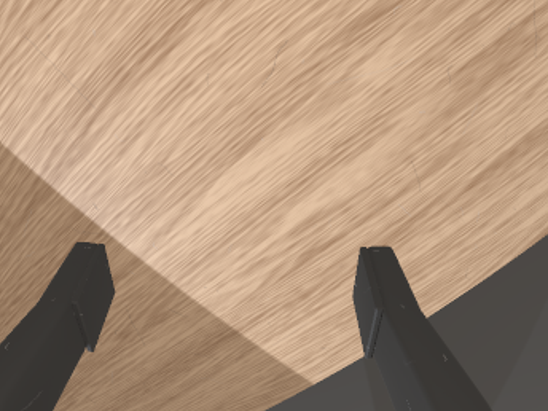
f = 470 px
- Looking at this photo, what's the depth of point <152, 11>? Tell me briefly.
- Roughly 17.9 centimetres from the viewpoint.
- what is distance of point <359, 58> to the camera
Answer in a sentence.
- Its depth is about 19.4 centimetres.
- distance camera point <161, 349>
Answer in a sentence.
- It's about 28.1 centimetres away.
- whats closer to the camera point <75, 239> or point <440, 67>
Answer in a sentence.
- Pretty sure it's point <440, 67>.
